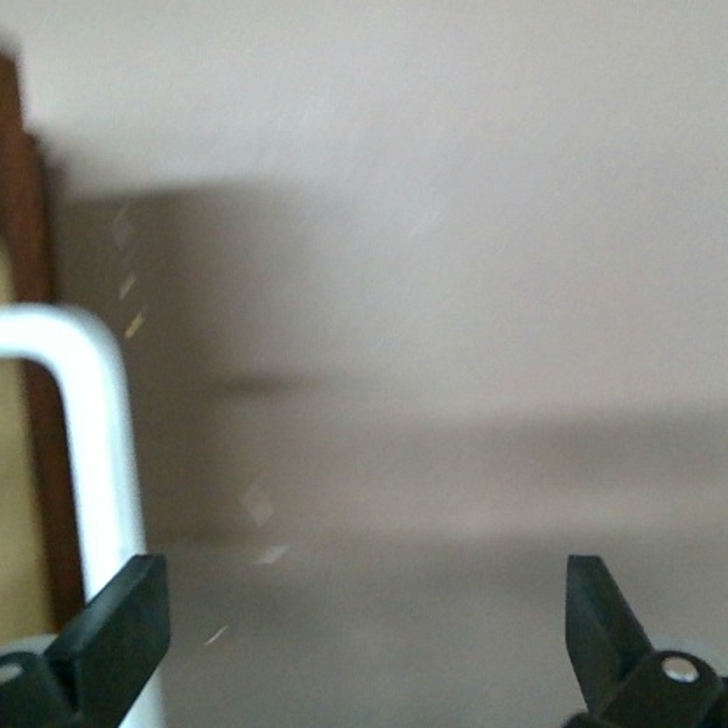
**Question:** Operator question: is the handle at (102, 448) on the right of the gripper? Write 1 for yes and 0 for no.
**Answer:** 0

